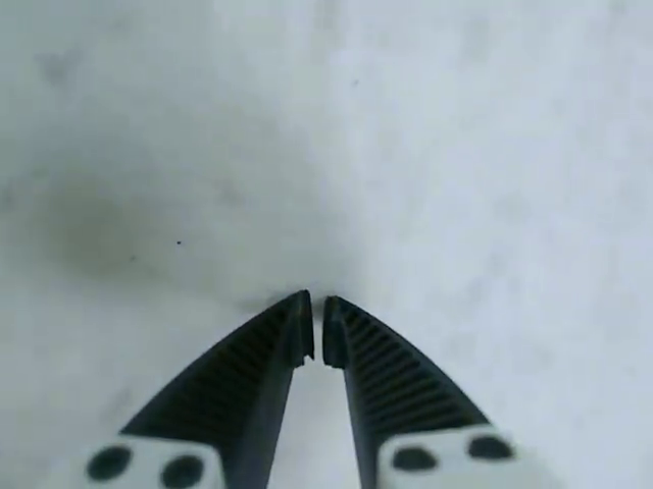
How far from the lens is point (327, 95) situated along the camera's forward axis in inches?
3.93

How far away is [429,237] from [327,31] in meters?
0.052

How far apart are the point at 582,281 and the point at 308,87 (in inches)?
3.23

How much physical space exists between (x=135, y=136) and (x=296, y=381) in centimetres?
8.0

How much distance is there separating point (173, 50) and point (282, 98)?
2.4cm

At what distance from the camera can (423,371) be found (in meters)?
0.098

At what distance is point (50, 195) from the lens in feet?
0.359

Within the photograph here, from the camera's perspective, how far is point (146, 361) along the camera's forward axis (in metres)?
0.135

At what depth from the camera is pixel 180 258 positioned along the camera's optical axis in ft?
0.386

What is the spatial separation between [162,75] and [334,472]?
129 mm

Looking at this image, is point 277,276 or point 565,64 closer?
point 565,64

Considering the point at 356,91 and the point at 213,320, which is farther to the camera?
the point at 213,320

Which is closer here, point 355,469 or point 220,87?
point 220,87

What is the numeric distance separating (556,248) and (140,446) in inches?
3.89

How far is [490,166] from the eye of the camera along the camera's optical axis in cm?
10.4

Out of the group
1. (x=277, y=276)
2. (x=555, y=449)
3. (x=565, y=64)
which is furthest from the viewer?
(x=555, y=449)

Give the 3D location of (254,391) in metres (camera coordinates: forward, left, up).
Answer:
(0.092, 0.016, -0.029)

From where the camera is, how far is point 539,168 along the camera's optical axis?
104mm

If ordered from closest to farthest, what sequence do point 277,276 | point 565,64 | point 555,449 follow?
point 565,64 → point 277,276 → point 555,449

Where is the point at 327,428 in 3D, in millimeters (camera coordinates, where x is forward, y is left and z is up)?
(143, 3, -57)

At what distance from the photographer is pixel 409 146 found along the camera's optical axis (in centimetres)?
10.4

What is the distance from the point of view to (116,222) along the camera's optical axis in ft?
0.368

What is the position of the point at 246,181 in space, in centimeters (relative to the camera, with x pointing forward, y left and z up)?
(10.7, 2.1, 1.5)
